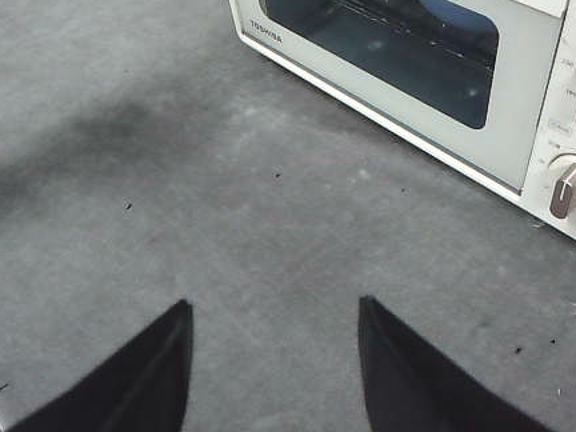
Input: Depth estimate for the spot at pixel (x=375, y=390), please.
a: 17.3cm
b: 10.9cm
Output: b
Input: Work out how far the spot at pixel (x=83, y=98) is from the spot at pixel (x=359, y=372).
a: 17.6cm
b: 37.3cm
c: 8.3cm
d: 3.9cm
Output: b
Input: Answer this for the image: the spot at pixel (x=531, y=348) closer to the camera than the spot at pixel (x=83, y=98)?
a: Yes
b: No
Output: a
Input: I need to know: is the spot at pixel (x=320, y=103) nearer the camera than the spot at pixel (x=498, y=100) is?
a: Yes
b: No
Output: b
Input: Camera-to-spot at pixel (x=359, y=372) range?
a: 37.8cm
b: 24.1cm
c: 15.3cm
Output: a
